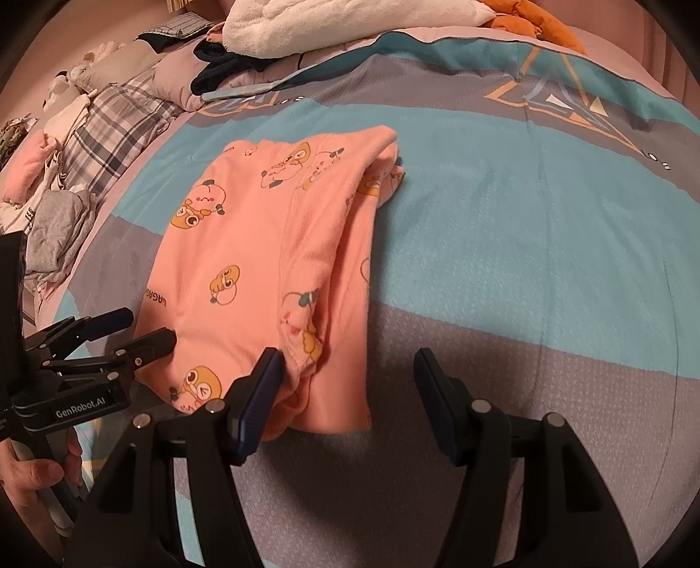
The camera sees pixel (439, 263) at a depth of 14.6 centimeters.
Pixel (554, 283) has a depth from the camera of 12.2 centimeters.
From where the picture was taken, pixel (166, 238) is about 16.0 centimeters away.
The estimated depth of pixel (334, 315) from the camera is 11.2 centimeters.
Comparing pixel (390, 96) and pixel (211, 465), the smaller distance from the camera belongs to pixel (211, 465).
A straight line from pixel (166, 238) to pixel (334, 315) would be 14.6 centimeters long.
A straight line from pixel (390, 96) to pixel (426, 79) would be 8.1 centimeters long.
